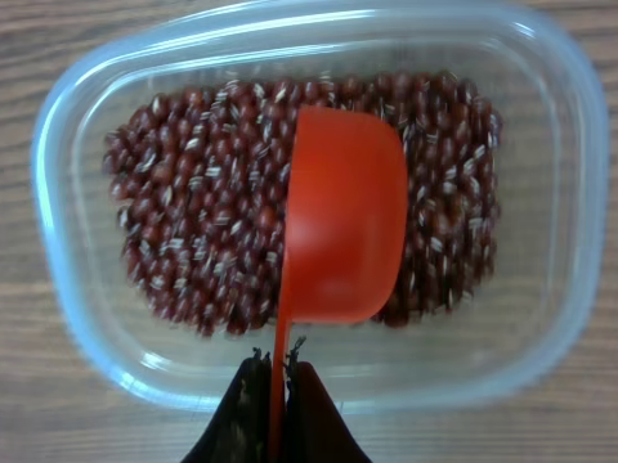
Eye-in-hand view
Taking depth into account, the red scoop at (x=345, y=220) and the spot at (x=182, y=373) are 0.15m apart.
The red scoop at (x=345, y=220) sits 0.10m from the camera.
The spot at (x=352, y=358) is at a depth of 0.21m.
From the viewpoint of this photo, the spot at (x=370, y=183) is 0.11m away.
In camera coordinates, the spot at (x=470, y=414) has a depth of 0.21m.
The spot at (x=457, y=97) has a depth from the camera of 0.14m.
From where the picture was taken, the spot at (x=505, y=372) is about 0.21m away.
In camera coordinates, the spot at (x=452, y=353) has a depth of 0.20m.
